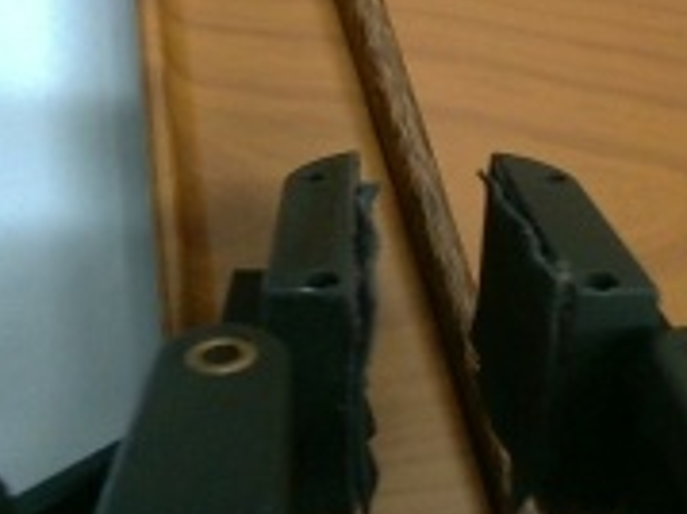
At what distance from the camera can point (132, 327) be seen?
0.112 meters

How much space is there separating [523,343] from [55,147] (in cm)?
7.2

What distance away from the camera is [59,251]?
0.111 m

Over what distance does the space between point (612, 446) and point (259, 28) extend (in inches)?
3.39

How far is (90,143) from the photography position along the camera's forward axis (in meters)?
0.118

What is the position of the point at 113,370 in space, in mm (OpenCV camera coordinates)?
(-30, 14, 109)

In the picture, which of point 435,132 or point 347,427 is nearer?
point 347,427

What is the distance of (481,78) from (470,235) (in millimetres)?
32

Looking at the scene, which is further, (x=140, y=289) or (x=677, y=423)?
(x=140, y=289)

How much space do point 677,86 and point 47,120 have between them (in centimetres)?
12.3

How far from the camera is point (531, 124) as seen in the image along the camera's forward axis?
0.484 ft

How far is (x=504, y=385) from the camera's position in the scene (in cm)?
8.4

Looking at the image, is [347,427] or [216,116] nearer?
[347,427]

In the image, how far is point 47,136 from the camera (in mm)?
116

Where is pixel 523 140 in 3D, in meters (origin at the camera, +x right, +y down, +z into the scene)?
(0.032, -0.021, 0.146)

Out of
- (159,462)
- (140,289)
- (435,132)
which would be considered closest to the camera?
(159,462)

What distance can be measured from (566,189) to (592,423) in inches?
1.08

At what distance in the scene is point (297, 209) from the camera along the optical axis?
0.293 feet

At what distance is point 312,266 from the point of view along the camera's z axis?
7.8 centimetres

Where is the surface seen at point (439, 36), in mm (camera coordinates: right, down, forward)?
(17, -39, 146)

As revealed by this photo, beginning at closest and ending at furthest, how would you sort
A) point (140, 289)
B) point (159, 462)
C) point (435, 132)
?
1. point (159, 462)
2. point (140, 289)
3. point (435, 132)

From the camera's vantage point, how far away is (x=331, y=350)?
0.248 ft

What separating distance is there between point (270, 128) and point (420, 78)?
1.18 inches
